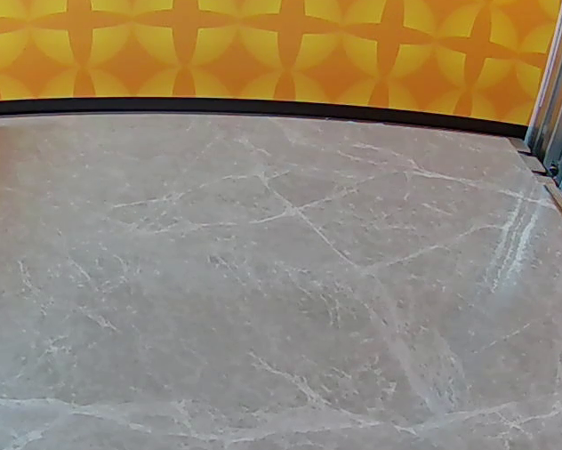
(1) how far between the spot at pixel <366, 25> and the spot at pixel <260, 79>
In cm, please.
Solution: 9.1 cm
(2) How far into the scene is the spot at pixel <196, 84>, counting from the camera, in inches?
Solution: 17.3 in
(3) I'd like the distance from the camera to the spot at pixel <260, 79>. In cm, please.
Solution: 44.4 cm
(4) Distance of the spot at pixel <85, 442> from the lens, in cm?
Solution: 20.2 cm
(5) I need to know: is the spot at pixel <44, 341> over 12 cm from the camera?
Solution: yes
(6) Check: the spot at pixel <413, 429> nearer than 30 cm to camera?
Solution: yes
